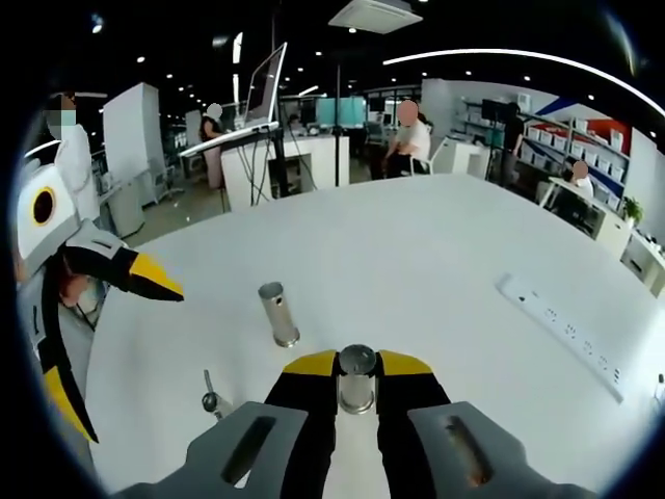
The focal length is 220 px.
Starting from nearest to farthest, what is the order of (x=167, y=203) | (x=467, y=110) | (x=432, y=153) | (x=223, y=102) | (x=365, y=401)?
(x=365, y=401) < (x=432, y=153) < (x=167, y=203) < (x=223, y=102) < (x=467, y=110)

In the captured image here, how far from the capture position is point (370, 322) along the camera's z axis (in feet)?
0.688

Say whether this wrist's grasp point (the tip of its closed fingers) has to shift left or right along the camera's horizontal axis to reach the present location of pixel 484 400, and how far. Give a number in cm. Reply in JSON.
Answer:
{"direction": "right", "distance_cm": 11.3}

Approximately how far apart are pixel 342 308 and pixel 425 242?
18.3 cm

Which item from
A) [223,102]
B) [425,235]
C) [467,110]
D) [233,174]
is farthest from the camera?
[467,110]

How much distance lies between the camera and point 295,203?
468mm

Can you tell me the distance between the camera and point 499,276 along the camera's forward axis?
0.860ft

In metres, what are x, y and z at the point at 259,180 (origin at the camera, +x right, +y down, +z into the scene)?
(-0.762, -0.635, 1.738)

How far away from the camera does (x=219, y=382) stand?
14.5 cm

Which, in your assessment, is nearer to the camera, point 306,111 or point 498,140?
point 498,140

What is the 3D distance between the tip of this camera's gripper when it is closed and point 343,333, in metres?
0.076

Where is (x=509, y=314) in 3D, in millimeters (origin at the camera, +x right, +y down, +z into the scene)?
(196, 74, 204)

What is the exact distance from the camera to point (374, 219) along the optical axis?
1.309 ft

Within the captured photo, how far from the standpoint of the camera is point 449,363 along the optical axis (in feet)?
0.543

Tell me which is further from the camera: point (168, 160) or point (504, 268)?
point (168, 160)

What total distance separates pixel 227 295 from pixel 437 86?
6451 mm

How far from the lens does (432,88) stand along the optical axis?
4311 mm

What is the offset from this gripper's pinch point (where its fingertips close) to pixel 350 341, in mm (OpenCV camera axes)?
(0, 20, 66)

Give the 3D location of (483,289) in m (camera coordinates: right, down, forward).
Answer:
(0.176, 0.047, 0.242)

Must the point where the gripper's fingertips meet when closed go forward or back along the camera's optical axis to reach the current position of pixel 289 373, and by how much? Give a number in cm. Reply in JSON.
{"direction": "back", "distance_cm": 4.7}

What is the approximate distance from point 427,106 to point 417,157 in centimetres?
418.2

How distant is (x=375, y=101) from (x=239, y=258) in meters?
5.868

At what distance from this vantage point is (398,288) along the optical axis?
25.0 cm

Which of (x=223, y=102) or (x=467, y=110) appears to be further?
(x=467, y=110)

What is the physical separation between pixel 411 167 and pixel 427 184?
164.5cm

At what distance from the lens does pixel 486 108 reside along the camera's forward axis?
2463mm

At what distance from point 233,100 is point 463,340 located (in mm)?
5719
